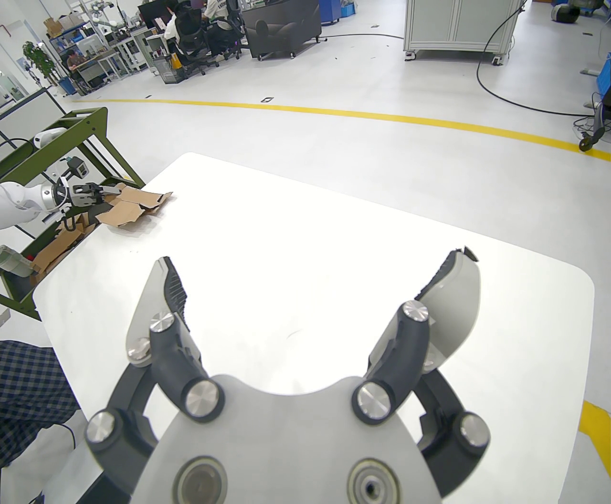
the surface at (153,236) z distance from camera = 0.6 metres
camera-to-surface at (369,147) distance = 1.5 metres
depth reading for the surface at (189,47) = 2.6 metres
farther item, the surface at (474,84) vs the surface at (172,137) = the surface at (172,137)
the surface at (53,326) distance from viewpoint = 0.5 metres
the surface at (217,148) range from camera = 1.8 metres
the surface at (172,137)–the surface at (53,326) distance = 2.1 metres
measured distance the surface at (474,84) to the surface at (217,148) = 2.1 metres
